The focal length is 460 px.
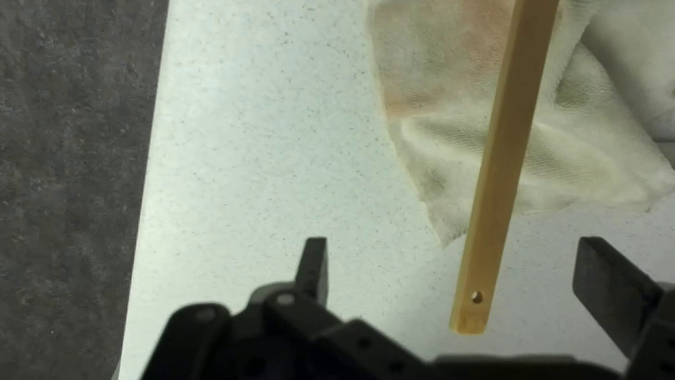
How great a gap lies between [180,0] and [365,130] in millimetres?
149

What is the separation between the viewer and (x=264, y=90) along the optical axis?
0.33 m

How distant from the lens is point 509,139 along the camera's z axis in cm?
17.8

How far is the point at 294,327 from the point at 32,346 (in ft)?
8.81

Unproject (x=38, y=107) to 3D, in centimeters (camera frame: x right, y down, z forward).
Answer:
(-87.6, -24.1, 140.1)

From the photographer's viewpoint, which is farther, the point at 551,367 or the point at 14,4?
the point at 14,4

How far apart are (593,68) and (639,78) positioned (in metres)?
0.05

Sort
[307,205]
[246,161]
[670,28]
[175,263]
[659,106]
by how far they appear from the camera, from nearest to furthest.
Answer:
[670,28] → [659,106] → [246,161] → [307,205] → [175,263]

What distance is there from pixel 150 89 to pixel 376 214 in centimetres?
115.0

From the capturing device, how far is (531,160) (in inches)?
12.64

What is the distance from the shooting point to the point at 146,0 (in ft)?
3.87

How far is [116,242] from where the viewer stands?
1777 mm

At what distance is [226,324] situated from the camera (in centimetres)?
10.9

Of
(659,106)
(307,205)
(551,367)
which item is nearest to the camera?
(551,367)

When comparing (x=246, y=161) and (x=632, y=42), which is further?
(x=246, y=161)

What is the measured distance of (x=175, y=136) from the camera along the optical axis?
35.9 centimetres

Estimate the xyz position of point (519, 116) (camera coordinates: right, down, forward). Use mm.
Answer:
(71, -29, 176)

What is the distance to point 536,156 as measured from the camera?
12.53 inches

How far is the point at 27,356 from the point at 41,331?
0.868 feet

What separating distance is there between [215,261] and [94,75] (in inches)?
43.47

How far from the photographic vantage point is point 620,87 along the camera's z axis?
0.963 feet

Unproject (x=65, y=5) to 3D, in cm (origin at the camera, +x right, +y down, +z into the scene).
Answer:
(-68.2, -46.3, 119.8)

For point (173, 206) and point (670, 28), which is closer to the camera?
point (670, 28)
